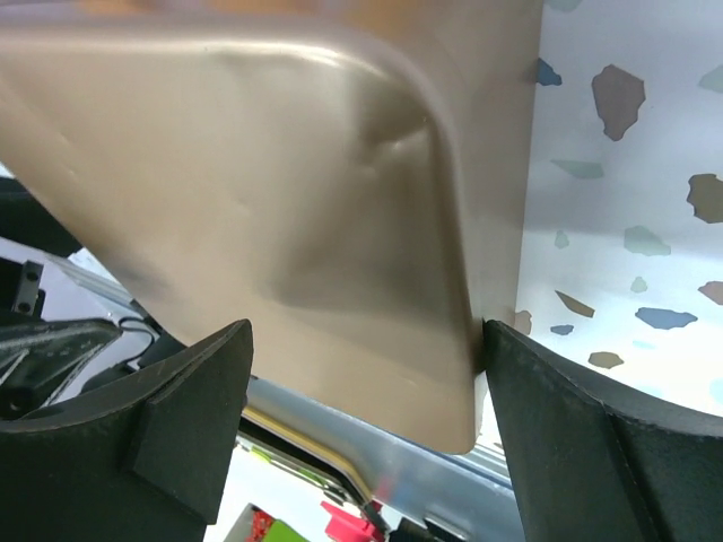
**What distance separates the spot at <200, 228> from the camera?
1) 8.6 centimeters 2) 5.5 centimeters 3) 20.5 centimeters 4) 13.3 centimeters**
4)

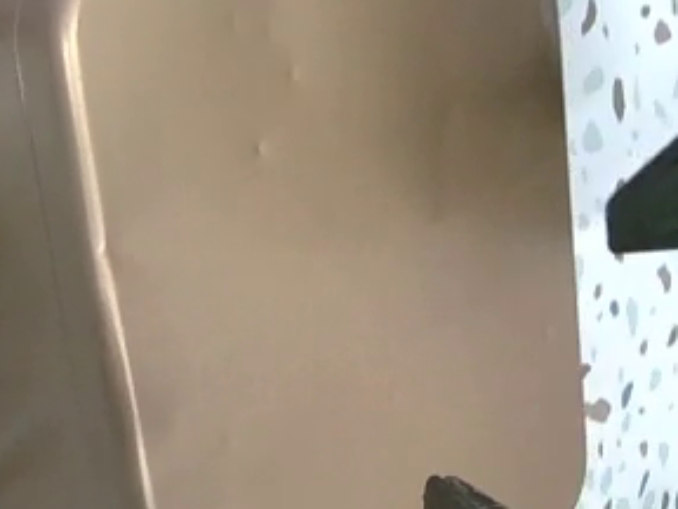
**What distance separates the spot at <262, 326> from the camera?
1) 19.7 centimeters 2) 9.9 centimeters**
1)

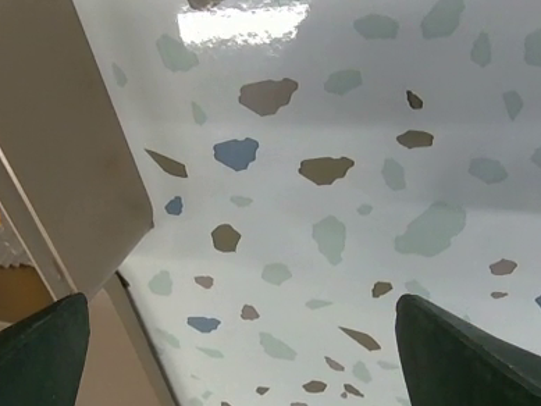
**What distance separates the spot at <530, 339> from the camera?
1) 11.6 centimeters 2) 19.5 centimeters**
2)

